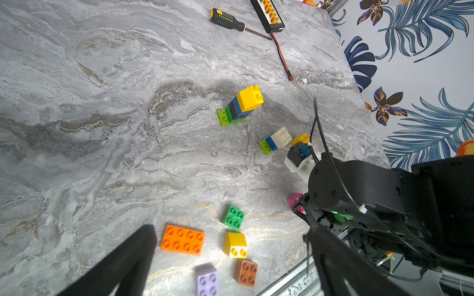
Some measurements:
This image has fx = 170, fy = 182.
Please compare the orange brick located at 183,241 and the small yellow brick located at 305,136 and say which is nearer to the camera.
=> the orange brick
How long is the orange brick located at 183,241 from one end to the other?
=> approximately 62mm
